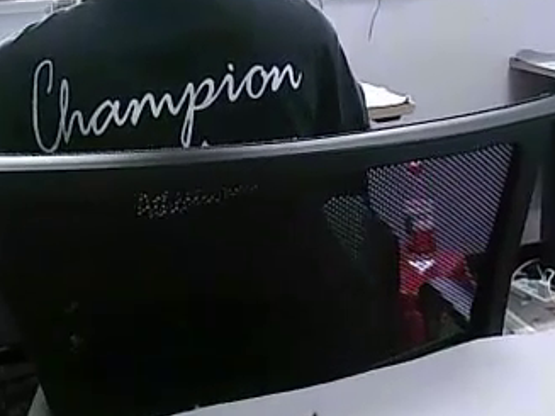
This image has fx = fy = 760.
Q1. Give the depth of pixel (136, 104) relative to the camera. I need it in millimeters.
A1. 921 mm.

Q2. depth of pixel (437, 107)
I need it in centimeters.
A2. 236.1 cm.

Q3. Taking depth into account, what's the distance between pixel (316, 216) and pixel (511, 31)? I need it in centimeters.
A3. 192.8 cm.

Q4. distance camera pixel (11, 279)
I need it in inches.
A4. 25.5 in.

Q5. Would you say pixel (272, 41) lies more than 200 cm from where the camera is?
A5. No.

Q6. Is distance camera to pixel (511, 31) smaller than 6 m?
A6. Yes.

